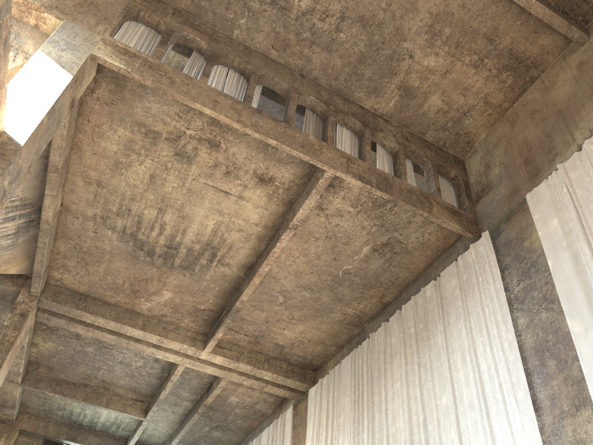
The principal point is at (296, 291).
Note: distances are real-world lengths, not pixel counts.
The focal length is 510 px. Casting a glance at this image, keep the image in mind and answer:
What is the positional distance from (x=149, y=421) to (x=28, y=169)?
42.9 feet

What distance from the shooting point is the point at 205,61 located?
10.1 m

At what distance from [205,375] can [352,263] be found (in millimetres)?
7156

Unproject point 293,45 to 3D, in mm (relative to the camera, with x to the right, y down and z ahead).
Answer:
(-54, -5082, 10525)

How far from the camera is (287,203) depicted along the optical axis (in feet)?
35.8

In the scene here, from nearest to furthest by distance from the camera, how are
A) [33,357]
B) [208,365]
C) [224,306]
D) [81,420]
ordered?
[224,306]
[208,365]
[33,357]
[81,420]

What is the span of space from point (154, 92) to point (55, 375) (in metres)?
11.9

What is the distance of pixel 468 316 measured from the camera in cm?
975

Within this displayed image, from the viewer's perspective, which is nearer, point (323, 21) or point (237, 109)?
point (237, 109)

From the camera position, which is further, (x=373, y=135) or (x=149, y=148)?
(x=373, y=135)

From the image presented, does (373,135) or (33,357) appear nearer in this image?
(373,135)

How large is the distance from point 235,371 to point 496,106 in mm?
9976

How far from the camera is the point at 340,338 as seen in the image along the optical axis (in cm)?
1450

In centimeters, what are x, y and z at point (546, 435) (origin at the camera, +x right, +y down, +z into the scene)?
(365, 210, 742)

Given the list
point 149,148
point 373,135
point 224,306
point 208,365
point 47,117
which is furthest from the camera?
point 208,365

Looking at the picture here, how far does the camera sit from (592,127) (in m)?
8.75

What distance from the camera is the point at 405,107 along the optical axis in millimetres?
11381

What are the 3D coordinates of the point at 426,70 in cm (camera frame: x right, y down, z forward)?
(274, -465, 1071)

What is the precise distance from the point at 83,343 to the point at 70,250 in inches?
169

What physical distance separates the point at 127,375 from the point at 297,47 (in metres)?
11.7

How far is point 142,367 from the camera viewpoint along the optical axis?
54.4ft

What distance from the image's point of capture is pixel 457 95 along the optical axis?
1107 cm

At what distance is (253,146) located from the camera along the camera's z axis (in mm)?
9871
